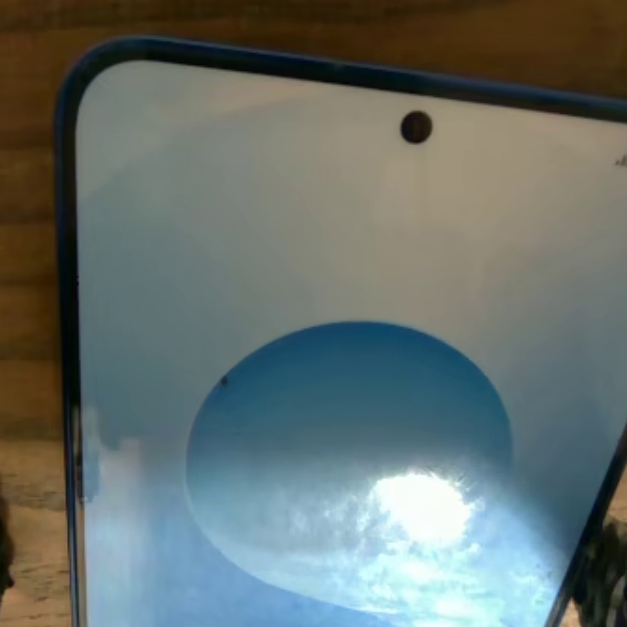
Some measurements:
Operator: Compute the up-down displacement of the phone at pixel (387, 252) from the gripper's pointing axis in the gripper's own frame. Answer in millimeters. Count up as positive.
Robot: +50
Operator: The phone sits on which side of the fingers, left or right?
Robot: right
